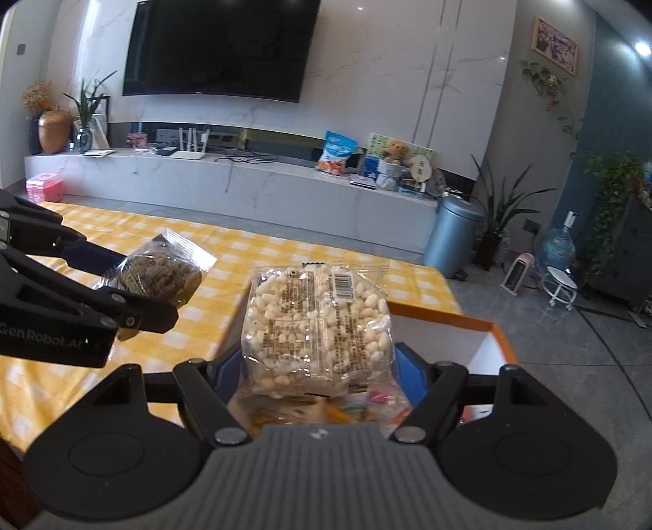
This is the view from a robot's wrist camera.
The small white stool seen at (564,285) lies at roughly 146 cm from the camera.
Relative to the camera, the white TV bench seen at (253,188) sits at a depth of 157 cm.
The distance from the white TV bench seen at (253,188) to the grey bin seen at (454,232) is 108 cm.
